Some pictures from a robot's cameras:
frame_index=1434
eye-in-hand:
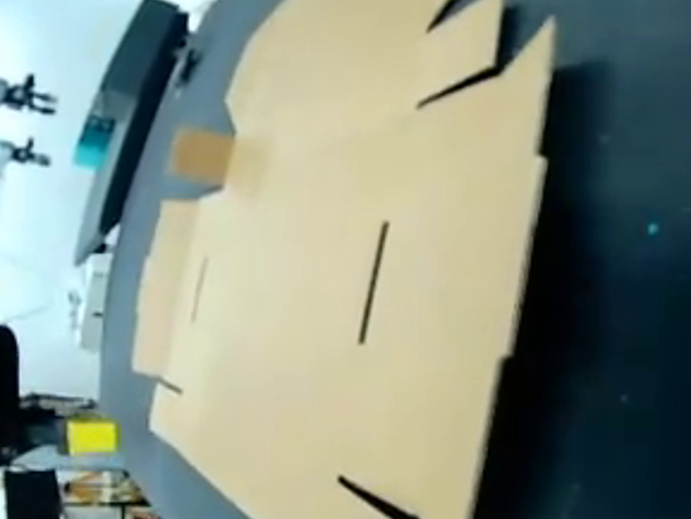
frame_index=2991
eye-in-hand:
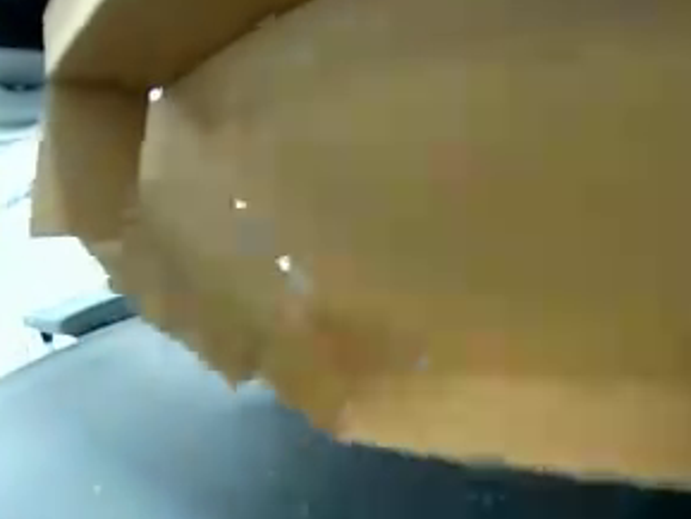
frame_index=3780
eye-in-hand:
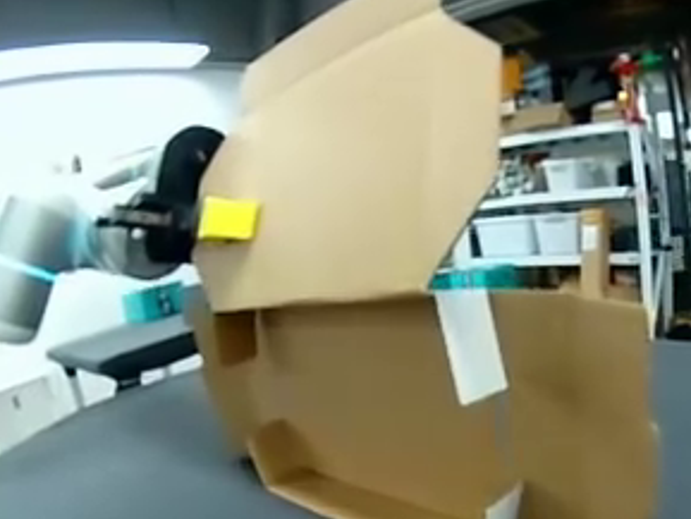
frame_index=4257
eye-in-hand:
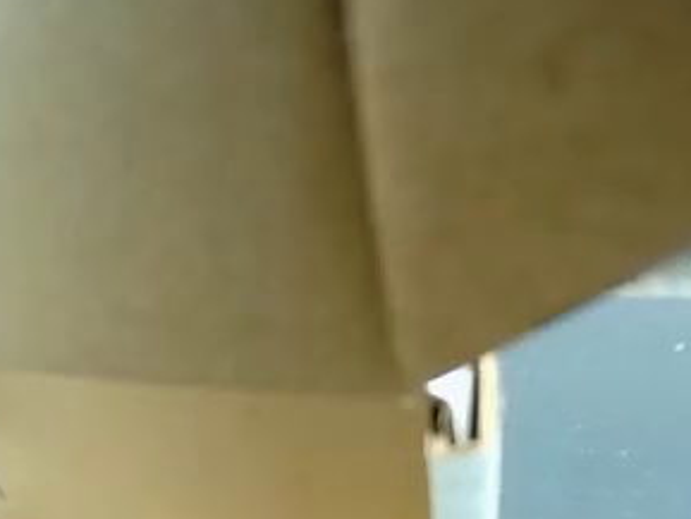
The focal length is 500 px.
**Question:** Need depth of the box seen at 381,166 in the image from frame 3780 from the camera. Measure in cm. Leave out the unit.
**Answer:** 22.4

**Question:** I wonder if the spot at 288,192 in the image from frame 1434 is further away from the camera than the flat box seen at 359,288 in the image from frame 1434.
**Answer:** Yes

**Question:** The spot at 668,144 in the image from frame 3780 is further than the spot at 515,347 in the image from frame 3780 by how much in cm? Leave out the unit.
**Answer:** 229.7

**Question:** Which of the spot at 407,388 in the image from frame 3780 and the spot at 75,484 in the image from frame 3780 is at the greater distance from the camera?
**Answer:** spot at 75,484 in the image from frame 3780

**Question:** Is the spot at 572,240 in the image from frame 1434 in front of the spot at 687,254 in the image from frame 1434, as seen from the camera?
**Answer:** No

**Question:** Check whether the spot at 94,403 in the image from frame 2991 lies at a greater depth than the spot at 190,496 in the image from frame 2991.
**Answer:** Yes

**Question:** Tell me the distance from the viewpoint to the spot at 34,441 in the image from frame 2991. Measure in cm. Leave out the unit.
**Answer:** 27.2

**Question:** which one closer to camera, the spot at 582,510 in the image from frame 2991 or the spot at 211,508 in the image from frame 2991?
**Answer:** spot at 582,510 in the image from frame 2991

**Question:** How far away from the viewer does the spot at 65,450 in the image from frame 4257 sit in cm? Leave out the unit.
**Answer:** 13.0

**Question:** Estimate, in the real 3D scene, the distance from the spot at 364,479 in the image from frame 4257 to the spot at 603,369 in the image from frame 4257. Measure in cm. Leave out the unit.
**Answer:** 31.1

